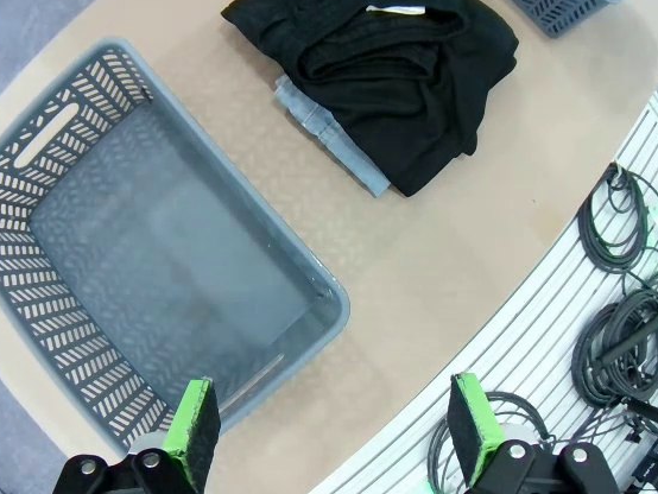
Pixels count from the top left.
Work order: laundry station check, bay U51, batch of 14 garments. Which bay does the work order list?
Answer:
The work order lists bay U51.
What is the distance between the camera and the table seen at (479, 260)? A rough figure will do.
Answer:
Somewhere near 446 mm.
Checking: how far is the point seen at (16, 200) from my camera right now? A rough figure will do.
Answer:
354 mm.
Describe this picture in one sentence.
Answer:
A robot's gripper reaches over a tan table holding an empty grey basket and a stack of folded clothes, with coiled black cables off to the side.
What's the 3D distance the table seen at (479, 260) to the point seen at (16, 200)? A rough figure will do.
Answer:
494 mm
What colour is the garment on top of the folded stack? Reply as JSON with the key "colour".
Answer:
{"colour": "black"}
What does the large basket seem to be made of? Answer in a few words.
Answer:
Moulded plastic
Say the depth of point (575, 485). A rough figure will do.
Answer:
About 78 mm from the camera.
